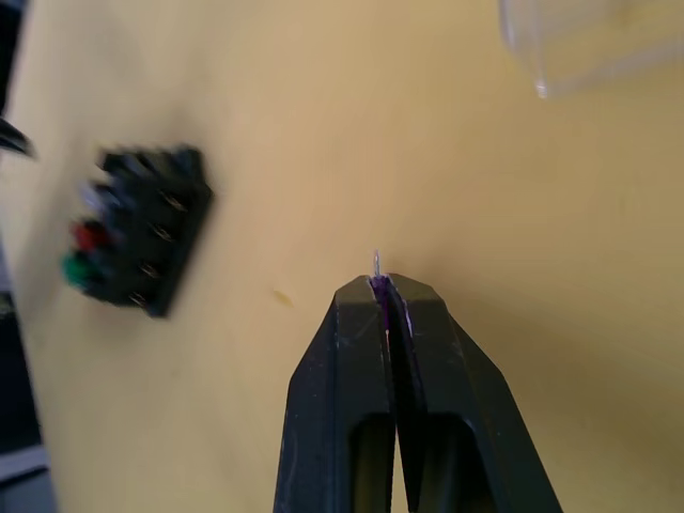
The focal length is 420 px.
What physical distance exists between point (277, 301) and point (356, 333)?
0.075m

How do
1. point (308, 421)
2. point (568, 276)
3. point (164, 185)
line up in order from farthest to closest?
point (164, 185) > point (568, 276) > point (308, 421)

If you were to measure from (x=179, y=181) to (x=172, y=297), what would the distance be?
54 mm

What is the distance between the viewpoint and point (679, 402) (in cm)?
7.0

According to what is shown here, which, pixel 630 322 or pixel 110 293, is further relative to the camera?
pixel 110 293

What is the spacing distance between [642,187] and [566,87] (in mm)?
26

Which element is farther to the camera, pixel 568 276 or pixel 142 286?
pixel 142 286

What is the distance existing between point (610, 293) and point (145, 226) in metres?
0.160

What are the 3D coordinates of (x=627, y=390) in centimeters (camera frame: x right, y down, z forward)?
(5.2, 2.5, 7.5)

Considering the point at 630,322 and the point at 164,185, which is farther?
the point at 164,185

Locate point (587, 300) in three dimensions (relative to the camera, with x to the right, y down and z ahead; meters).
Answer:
(0.047, 0.009, 0.080)

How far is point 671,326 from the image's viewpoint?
71 millimetres

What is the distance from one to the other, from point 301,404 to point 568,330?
2.15 inches

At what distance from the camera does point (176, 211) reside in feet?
0.565

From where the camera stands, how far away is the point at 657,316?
0.239 ft

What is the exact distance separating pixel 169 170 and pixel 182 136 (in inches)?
1.49

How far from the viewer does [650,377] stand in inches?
2.87

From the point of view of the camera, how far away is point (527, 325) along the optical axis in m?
0.086

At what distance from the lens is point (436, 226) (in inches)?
4.08

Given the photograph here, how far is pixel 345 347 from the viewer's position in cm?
6.7

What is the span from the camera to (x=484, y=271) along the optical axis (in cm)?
9.4

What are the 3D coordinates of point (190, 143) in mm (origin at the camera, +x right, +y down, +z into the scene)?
(-71, -52, 196)

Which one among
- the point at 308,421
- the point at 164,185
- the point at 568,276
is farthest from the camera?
the point at 164,185
